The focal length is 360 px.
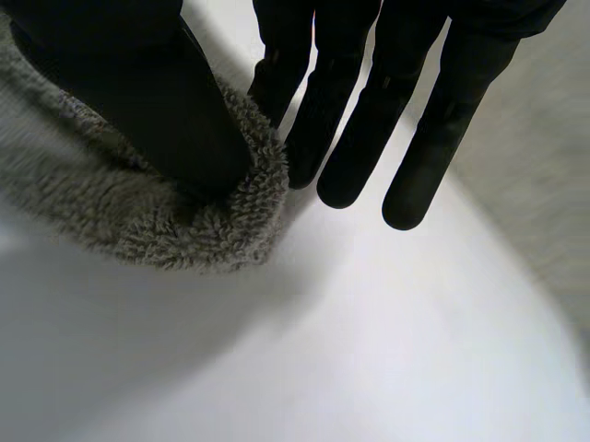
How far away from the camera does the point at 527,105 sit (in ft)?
1.82

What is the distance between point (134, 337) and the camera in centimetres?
12.8

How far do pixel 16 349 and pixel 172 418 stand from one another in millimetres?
52

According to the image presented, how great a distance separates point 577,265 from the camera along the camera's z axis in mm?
567

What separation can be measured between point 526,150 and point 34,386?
0.66m

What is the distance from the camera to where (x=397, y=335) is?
0.783 ft

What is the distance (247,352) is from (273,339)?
0.055ft

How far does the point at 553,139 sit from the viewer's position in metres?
0.55

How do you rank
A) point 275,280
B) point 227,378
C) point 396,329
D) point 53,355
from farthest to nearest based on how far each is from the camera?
point 396,329, point 275,280, point 227,378, point 53,355

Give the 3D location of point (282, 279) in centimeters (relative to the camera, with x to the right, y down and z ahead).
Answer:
(-0.5, 3.3, 19.7)

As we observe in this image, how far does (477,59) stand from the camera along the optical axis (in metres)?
0.11

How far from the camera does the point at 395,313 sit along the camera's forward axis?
0.25m

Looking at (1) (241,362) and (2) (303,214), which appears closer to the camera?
(1) (241,362)

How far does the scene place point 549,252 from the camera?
22.96 inches

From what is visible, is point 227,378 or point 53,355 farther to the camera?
point 227,378

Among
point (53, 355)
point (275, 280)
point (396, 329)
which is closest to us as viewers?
point (53, 355)

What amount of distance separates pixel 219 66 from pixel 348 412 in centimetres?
25.7

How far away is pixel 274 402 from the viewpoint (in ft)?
0.49

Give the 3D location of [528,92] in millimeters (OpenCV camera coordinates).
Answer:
(363, -193, 552)

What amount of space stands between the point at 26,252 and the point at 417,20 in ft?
0.49

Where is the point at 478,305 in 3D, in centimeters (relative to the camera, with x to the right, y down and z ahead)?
(19.2, 9.0, 37.1)

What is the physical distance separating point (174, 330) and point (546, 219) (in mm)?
629

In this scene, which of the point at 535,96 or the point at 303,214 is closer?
the point at 303,214
